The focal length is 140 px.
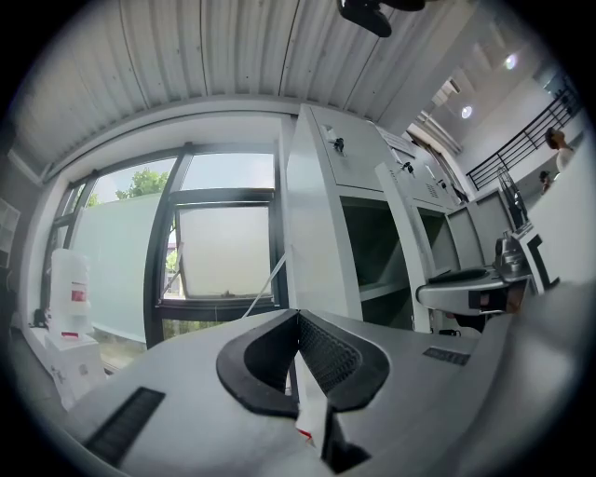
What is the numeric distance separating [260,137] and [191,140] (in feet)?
2.392

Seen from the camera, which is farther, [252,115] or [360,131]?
[252,115]

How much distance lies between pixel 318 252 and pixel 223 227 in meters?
0.977

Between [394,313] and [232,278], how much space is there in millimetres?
1049

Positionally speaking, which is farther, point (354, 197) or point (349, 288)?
point (354, 197)

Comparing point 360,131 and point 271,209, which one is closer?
point 360,131

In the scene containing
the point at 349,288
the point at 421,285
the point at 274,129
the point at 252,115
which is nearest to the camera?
the point at 421,285

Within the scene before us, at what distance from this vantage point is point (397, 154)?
454 mm

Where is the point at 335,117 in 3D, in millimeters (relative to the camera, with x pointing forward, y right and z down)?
(437, 145, -475)

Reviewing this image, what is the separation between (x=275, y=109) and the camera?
40.64 inches

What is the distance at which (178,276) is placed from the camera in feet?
3.093

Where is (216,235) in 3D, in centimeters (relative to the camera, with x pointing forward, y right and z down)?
(103.2, -65.6, -3.3)

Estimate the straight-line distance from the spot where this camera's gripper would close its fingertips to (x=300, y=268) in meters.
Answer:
0.407

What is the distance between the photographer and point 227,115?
946mm

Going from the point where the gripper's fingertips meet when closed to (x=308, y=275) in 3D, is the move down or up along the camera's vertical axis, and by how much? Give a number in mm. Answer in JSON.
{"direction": "down", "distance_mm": 57}

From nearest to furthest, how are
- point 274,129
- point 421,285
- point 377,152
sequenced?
point 421,285, point 377,152, point 274,129

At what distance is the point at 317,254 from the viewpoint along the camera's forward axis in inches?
13.79

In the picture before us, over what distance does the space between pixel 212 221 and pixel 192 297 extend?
657mm

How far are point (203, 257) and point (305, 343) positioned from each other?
118.5 centimetres

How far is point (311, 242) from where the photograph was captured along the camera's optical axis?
1.285 ft

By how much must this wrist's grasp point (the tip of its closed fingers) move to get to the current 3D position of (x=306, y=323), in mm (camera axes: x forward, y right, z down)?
(-22, -2, 5)

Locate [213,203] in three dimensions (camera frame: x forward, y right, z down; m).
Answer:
(1.013, -0.681, -0.289)

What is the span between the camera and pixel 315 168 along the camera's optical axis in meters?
0.346

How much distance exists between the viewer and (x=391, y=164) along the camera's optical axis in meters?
0.406

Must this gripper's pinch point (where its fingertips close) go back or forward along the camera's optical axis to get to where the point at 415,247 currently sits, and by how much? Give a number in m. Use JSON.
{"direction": "forward", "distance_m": 0.046}

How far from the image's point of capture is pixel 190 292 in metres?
0.946

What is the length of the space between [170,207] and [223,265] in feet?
2.155
